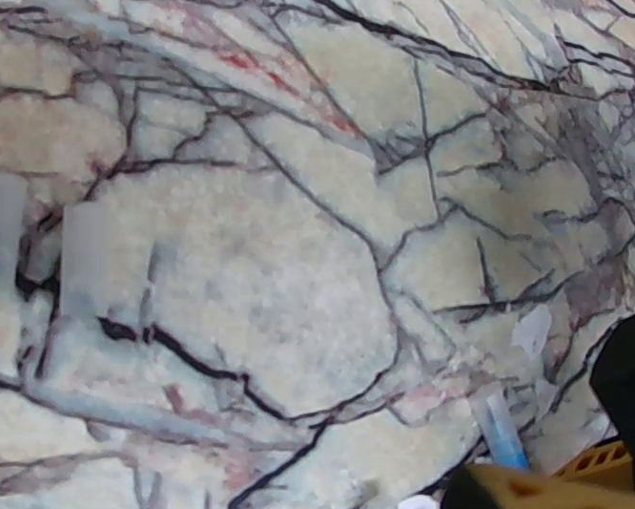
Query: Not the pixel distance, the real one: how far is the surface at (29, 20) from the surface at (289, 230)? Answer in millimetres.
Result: About 124 mm
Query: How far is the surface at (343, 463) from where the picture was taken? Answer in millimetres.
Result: About 241 mm
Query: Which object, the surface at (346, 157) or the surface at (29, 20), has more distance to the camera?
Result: The surface at (346, 157)
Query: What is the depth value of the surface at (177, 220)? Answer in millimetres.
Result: About 218 mm
